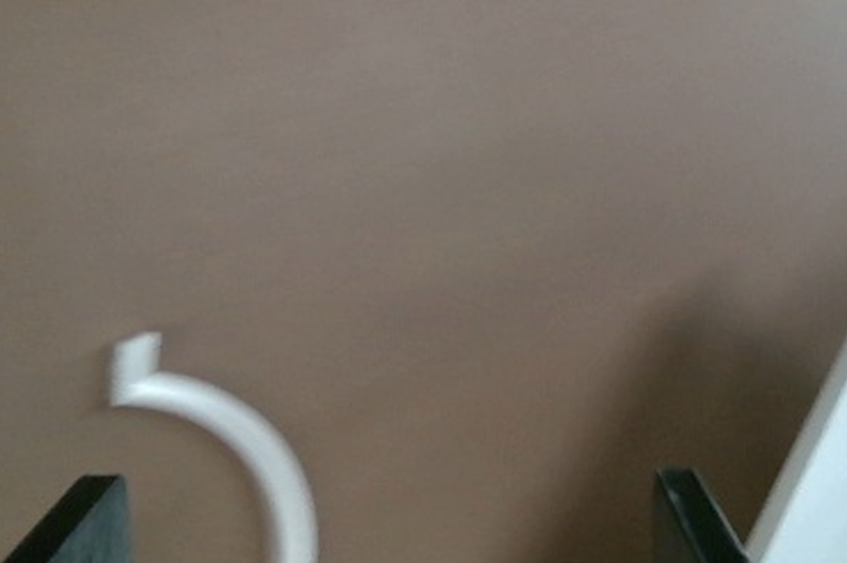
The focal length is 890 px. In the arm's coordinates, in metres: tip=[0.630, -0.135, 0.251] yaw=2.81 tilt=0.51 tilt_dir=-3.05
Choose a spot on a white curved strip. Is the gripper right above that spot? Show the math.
White curved strip: pixel (147, 387)
Where the gripper would land: (166, 362)
Offset right in the image ≈ -0.010 m
Offset up in the image ≈ -0.009 m
Image right, in the arm's axes = (cos(yaw), sin(yaw)) = (cos(2.81), sin(2.81)) = (-0.946, 0.326)
Image up, in the arm's axes = (-sin(yaw), cos(yaw)) = (-0.326, -0.946)
Move = offset right × image right + offset up × image up = -0.010 × (-0.946, 0.326) + (-0.009) × (-0.326, -0.946) = (0.012, 0.005) m
Target = tip + move = (0.630, -0.135) + (0.012, 0.005) = (0.642, -0.130) m
Distance to move = √(0.012² + 0.005²) = 0.013 m
Lined up (within 0.02 m)? 0.013 < 0.02, so yes
